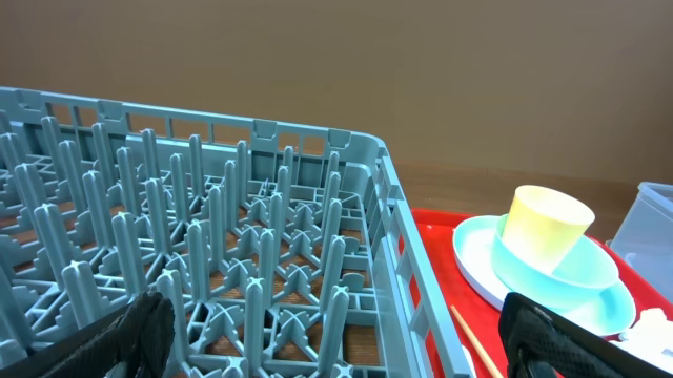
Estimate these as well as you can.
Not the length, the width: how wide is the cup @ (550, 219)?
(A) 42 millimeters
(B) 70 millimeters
B
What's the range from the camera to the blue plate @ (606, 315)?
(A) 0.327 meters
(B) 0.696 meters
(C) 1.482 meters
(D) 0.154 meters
A
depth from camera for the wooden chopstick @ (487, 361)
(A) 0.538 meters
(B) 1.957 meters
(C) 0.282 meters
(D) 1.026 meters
C
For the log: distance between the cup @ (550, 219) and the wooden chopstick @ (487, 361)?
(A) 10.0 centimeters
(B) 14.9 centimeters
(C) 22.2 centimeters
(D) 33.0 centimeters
B
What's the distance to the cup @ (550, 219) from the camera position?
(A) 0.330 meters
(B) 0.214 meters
A
